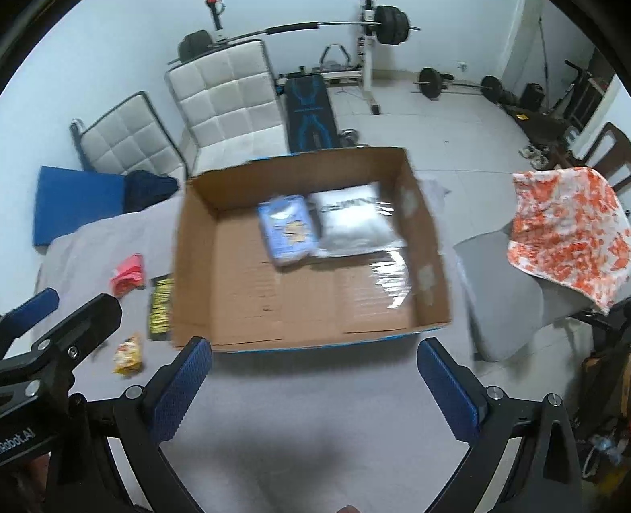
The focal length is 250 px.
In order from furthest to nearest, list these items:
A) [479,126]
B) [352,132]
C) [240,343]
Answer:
[479,126] → [352,132] → [240,343]

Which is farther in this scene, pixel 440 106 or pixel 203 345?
pixel 440 106

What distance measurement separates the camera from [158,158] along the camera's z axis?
85.4cm

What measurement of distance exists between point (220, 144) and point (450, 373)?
44.78 inches

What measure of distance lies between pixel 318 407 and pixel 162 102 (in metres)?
1.958

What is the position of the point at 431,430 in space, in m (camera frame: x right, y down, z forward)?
(0.177, 0.259, 0.275)

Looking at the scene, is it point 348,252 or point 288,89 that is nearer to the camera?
point 348,252

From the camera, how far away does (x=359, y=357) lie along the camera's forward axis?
32.8cm

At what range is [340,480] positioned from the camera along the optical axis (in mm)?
257

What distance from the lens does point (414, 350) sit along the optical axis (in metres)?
0.324

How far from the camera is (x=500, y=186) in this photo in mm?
1260

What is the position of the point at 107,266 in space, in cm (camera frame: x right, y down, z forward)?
(-48.5, 1.7, 42.6)

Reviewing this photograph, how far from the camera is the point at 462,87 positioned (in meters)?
1.731

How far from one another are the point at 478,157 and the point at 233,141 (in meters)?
1.559

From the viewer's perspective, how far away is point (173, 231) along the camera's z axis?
0.437 metres

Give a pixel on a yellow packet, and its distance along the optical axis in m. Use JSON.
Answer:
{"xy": [128, 355], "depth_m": 0.324}

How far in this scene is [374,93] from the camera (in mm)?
1668

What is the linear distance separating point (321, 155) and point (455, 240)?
1095 mm
